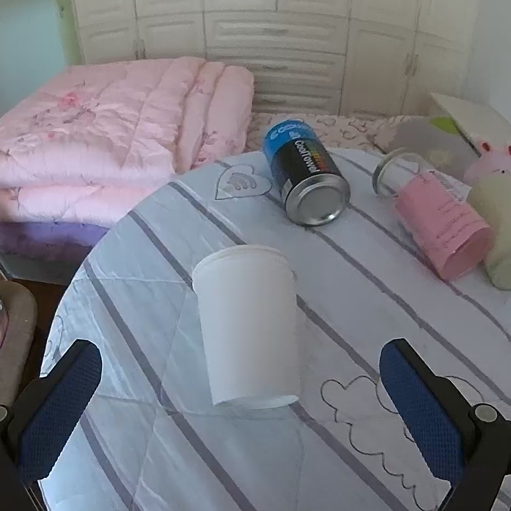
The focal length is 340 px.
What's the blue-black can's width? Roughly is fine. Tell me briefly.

Somewhere near 6 cm.

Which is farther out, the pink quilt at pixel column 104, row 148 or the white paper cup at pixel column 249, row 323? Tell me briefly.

The pink quilt, by depth.

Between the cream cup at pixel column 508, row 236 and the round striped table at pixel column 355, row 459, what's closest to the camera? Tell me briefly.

It looks like the round striped table is nearer.

